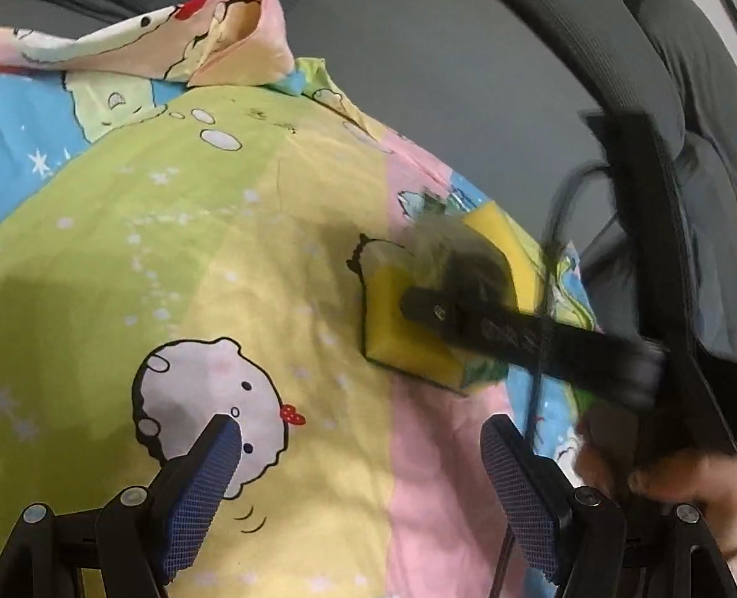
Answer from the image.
the spot at pixel column 277, row 556–the yellow sponge at pixel column 404, row 328 distance ... 13.8 cm.
the spot at pixel column 423, row 372/the grey sofa at pixel column 428, row 20 farther from lens ... The grey sofa at pixel column 428, row 20.
the yellow sponge at pixel column 404, row 328 camera depth ... 21.7 cm.
spatial distance the grey sofa at pixel column 428, row 20 to the spot at pixel column 247, row 254 ... 50.9 cm.
the spot at pixel column 253, row 495 depth value ... 13.3 cm.
